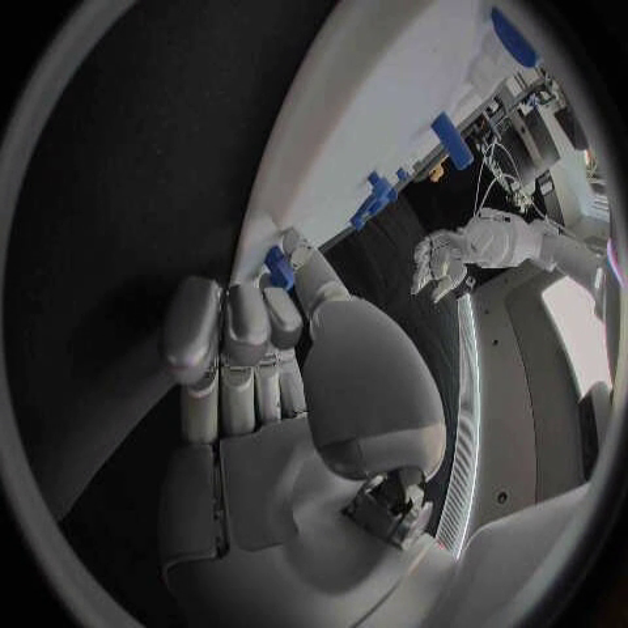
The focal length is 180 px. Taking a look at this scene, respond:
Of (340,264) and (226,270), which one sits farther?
(340,264)

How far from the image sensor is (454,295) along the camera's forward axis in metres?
2.26

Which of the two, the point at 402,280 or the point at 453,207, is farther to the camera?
the point at 453,207

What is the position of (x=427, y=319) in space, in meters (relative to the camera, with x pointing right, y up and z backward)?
(0.980, -0.043, -1.263)

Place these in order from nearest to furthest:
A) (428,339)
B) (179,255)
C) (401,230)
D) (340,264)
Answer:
(179,255), (340,264), (428,339), (401,230)

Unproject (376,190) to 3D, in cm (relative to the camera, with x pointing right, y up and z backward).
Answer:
(4.7, 6.8, -10.6)

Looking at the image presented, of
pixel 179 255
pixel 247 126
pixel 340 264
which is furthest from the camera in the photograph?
pixel 340 264

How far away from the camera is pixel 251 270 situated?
0.424 ft

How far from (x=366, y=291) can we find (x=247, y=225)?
0.92m

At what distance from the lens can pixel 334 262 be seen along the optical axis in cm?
85.5

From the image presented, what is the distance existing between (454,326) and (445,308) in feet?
0.92

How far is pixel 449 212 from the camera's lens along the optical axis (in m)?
2.06

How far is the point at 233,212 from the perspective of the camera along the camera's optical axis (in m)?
0.07

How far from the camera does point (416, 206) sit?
2.40 meters

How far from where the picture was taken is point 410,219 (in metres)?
2.05

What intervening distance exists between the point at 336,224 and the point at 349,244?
2.691 ft

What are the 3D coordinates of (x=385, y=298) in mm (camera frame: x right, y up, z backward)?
(462, 70, -1001)

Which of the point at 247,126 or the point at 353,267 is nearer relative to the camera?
the point at 247,126

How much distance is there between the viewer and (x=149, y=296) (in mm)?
63

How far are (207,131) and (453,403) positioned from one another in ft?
5.88

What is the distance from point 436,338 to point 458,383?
55.1 cm

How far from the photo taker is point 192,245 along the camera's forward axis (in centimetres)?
6.6

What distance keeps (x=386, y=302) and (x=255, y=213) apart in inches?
40.99
